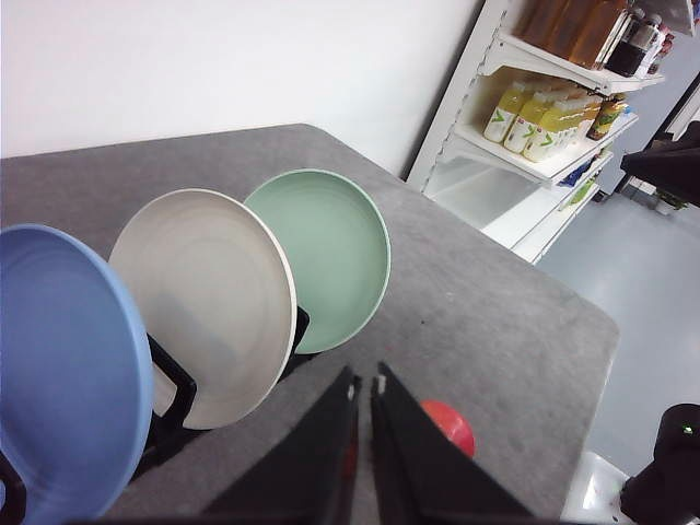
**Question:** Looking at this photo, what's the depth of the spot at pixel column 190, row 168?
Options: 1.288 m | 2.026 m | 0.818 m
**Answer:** 0.818 m

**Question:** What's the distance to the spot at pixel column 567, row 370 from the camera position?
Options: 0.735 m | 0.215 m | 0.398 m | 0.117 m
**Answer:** 0.735 m

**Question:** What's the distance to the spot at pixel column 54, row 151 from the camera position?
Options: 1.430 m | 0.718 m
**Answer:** 0.718 m

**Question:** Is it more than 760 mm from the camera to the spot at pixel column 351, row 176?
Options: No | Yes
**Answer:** Yes

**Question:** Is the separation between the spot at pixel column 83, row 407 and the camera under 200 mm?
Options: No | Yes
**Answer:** No

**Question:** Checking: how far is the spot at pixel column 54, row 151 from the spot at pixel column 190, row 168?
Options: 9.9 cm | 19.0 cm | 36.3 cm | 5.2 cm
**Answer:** 19.0 cm

